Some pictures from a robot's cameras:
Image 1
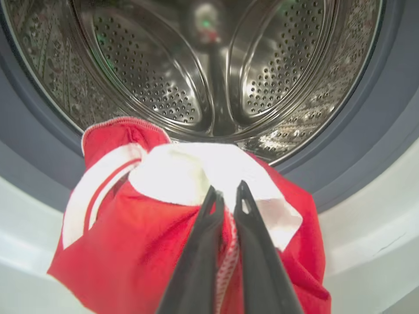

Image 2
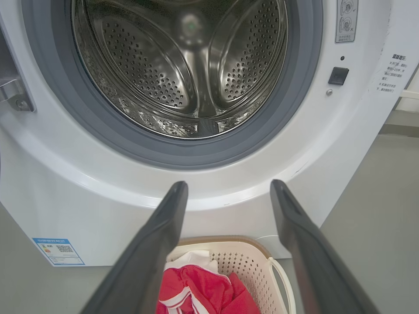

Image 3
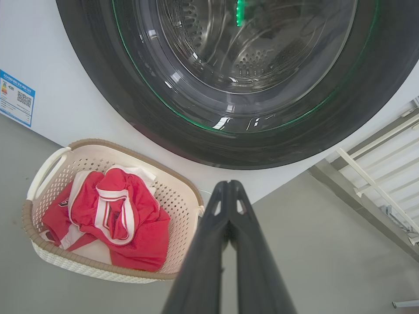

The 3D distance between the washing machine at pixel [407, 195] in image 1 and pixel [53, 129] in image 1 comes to 0.320 m.
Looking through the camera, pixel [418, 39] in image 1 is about 0.107 m away.
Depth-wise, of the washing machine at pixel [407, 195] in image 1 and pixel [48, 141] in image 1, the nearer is the washing machine at pixel [407, 195] in image 1.
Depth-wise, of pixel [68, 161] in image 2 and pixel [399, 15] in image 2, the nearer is pixel [399, 15] in image 2.
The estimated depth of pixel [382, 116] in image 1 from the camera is 0.132 m.
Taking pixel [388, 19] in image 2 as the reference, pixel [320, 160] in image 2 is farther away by 0.122 m.
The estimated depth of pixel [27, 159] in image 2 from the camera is 0.317 m.
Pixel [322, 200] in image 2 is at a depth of 0.403 m.
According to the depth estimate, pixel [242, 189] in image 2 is 0.395 m from the camera.
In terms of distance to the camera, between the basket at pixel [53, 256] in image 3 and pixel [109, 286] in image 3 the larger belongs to pixel [109, 286] in image 3.
